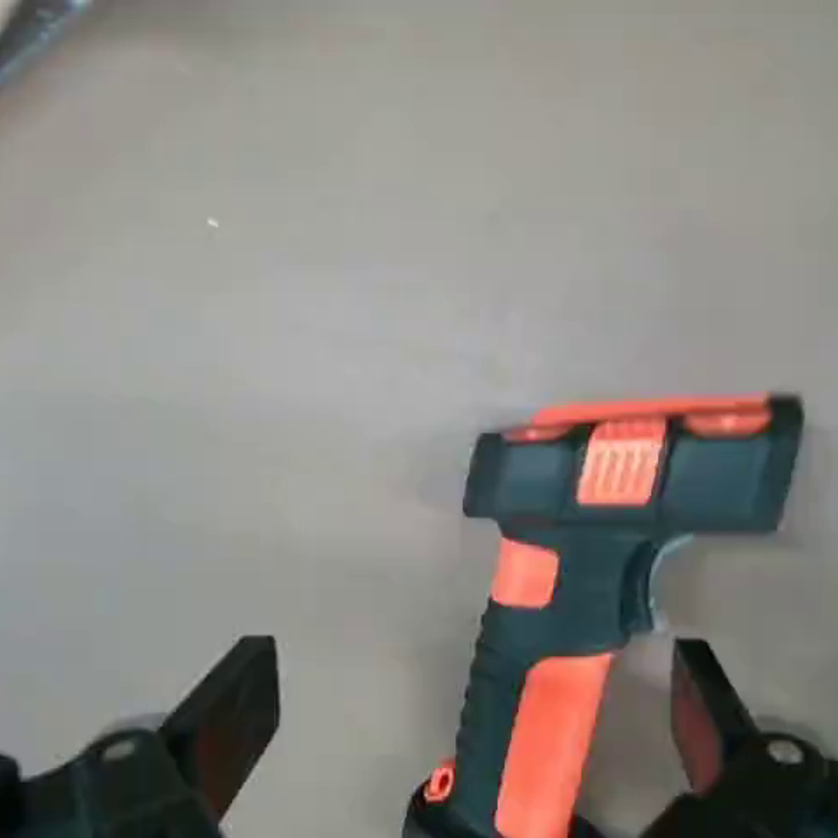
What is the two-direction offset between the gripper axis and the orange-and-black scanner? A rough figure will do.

Approximately 0.03 m to the right and 0.03 m up.

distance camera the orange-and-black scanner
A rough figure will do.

Maybe 0.20 m.

